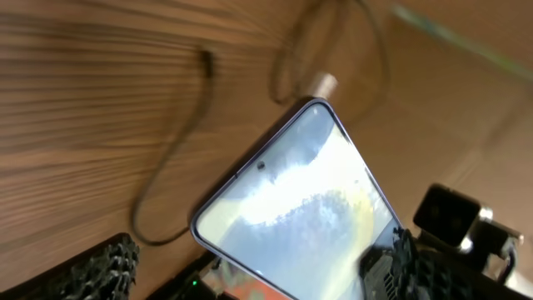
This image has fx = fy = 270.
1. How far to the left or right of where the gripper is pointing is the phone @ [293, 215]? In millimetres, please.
right by 13
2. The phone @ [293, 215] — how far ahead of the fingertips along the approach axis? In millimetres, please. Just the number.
26
